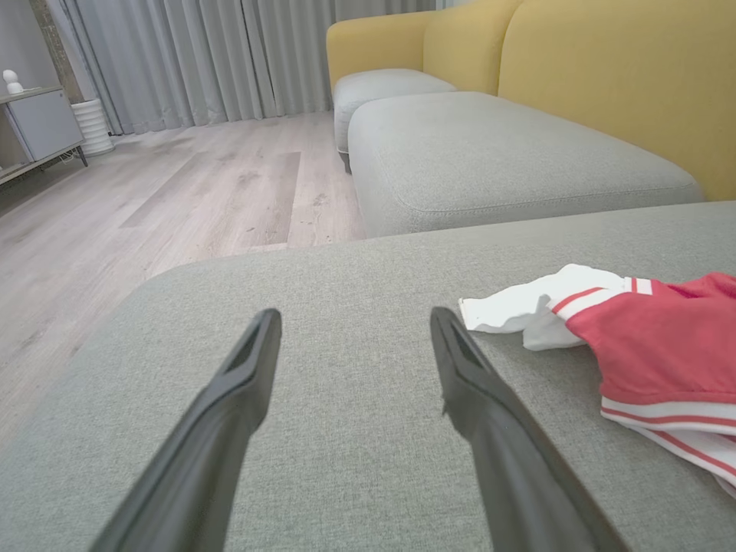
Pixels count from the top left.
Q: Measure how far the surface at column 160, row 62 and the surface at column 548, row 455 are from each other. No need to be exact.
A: About 404 centimetres
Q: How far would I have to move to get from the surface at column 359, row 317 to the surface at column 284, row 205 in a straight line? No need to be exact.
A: About 137 centimetres
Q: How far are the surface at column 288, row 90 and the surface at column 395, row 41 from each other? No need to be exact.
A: About 123 centimetres
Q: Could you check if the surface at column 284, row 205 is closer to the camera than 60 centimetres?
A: No
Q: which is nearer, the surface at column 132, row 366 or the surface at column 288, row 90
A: The surface at column 132, row 366
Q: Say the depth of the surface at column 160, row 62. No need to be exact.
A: About 316 centimetres
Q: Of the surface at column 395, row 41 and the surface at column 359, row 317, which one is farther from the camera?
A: The surface at column 395, row 41
